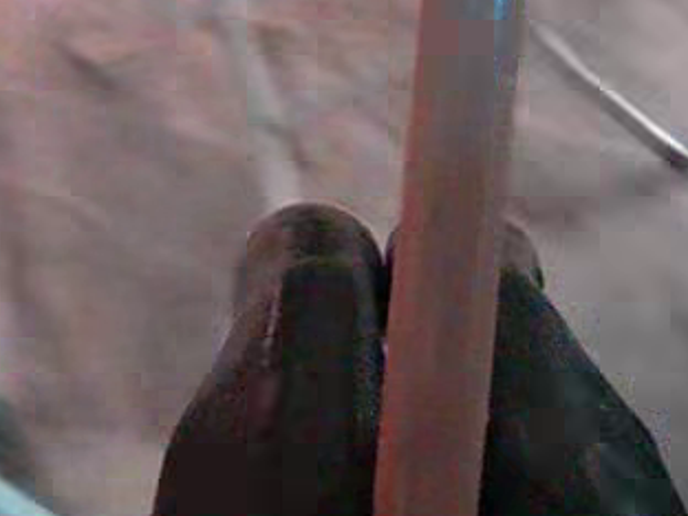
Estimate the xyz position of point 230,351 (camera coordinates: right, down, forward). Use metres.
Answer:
(-0.009, 0.007, 0.072)

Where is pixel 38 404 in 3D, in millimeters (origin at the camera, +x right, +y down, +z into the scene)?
(-294, 140, 865)

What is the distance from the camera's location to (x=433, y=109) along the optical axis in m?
0.060

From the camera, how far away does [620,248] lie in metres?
0.933

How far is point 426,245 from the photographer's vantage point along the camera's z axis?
0.194 feet

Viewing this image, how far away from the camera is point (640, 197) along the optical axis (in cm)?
97.1

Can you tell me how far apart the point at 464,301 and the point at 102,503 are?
817 mm

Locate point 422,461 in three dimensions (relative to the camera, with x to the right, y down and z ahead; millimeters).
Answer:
(5, 13, 58)

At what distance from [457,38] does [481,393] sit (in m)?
0.023

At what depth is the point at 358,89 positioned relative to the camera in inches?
43.19

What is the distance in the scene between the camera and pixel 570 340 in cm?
7.1

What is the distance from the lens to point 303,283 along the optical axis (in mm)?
72

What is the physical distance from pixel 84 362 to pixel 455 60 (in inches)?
34.56

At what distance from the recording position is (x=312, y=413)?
0.062 meters

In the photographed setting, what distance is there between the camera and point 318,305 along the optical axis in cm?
7.0
